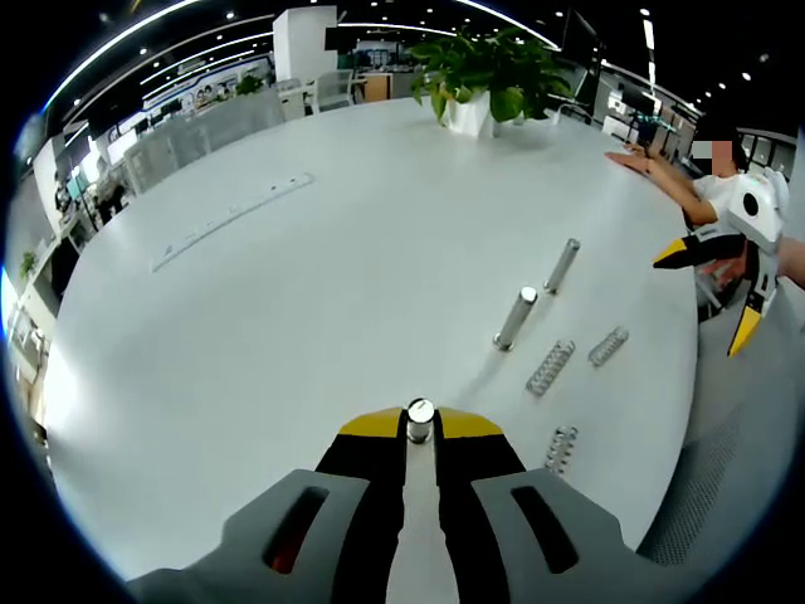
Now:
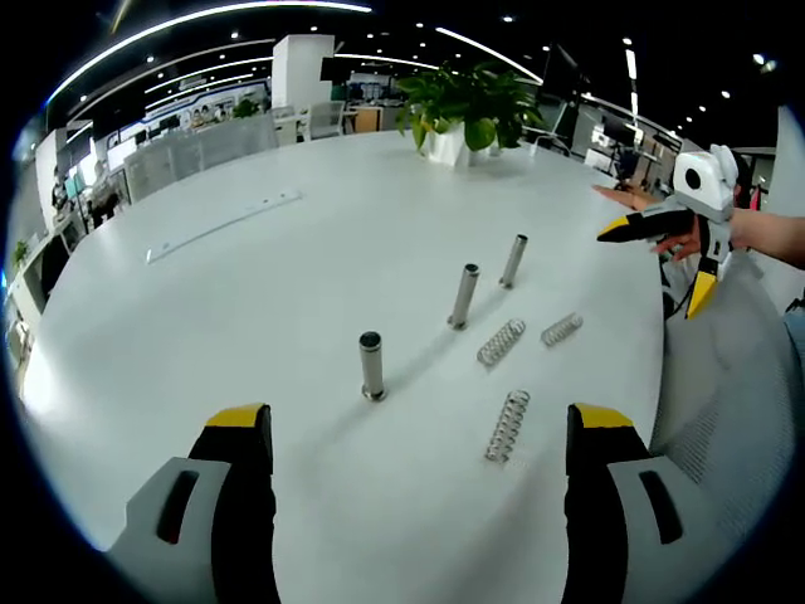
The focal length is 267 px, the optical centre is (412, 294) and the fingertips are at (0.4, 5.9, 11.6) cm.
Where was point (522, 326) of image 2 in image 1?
[572, 347]
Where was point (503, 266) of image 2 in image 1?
[549, 272]
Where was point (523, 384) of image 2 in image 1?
[572, 417]
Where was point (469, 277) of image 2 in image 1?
[524, 304]
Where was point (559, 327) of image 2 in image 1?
[606, 345]
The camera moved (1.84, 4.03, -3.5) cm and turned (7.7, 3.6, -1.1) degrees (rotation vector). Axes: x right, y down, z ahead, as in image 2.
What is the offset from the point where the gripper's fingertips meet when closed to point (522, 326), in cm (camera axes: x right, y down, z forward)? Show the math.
Match in image 1: (572, 347)
Lens distortion: too large to triangulate
Depth by eye ≈ 21.7 cm
Right of the camera ≈ 9.6 cm
Down from the camera ≈ 2.8 cm
Offset = (right, down, depth) − fingertips = (9.6, 2.8, 21.7) − (0.4, 5.9, 11.6) = (9.2, -3.1, 10.1) cm
Is that point where the fingertips would close? no
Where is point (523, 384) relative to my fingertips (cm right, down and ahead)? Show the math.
Match in image 1: (572, 417)
Lens distortion: too large to triangulate
Depth by eye ≈ 18.3 cm
Right of the camera ≈ 8.5 cm
Down from the camera ≈ 6.9 cm
Offset = (right, down, depth) − fingertips = (8.5, 6.9, 18.3) − (0.4, 5.9, 11.6) = (8.1, 1.0, 6.7) cm
Is that point where the fingertips would close? no
